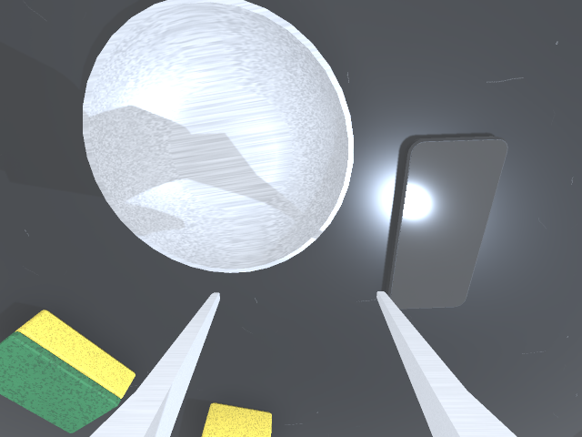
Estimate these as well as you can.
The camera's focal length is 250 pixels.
> The sponge at pixel column 60, row 373 to the bowl at pixel column 217, row 134, how far? (Unit: meters) Leave out the unit.
0.238
> From the viewpoint of this shot, is the sponge at pixel column 60, row 373 under 0.1 meters away?
Nope
> How far does the bowl at pixel column 217, row 134 lie from the point of view of this shot? (Unit: meters) Leave out the unit.
0.167
